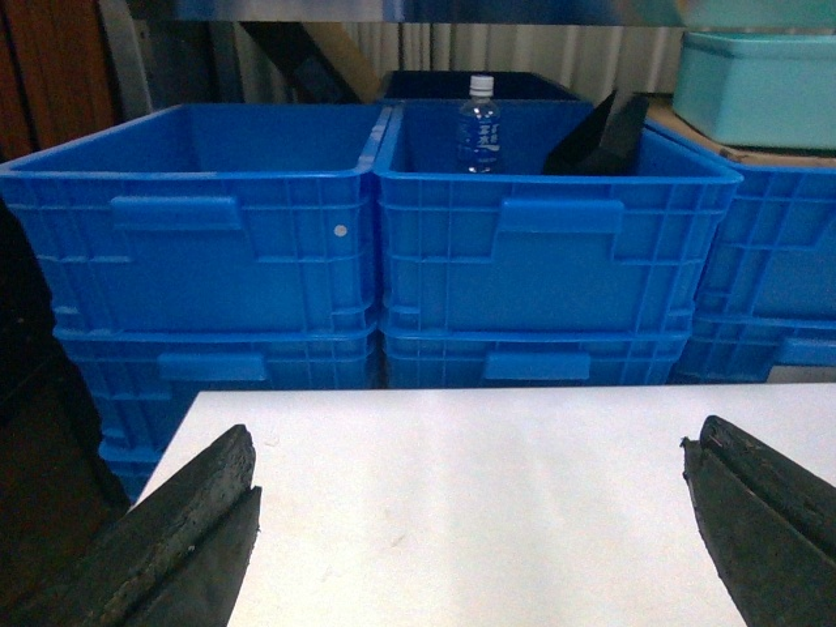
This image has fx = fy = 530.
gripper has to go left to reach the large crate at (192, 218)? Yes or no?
yes
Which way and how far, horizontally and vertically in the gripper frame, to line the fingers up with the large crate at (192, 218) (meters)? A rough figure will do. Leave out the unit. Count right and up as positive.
-0.20, -0.08
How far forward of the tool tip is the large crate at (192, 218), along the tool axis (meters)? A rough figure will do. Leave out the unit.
0.35
